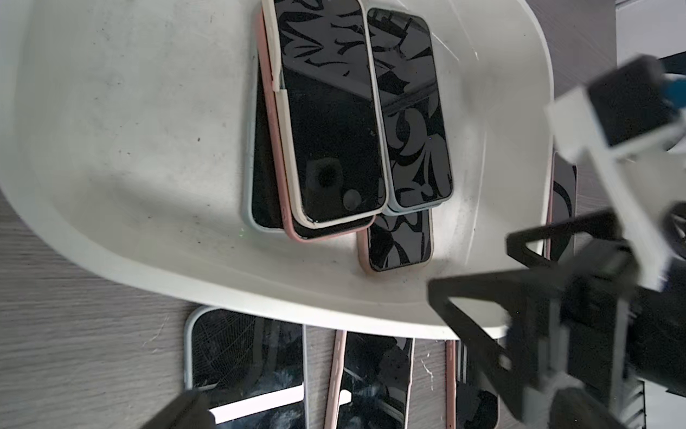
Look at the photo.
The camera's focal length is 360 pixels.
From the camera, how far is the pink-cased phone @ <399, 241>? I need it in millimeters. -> 299 millimeters.
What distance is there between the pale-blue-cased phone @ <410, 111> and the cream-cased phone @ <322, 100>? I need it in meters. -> 0.080 meters.
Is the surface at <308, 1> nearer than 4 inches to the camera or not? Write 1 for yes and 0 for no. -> 0
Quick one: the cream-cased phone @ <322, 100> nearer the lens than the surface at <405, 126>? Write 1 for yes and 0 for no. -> 1
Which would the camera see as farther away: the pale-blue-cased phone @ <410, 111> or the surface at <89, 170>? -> The pale-blue-cased phone @ <410, 111>.
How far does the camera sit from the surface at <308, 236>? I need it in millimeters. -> 240 millimeters.
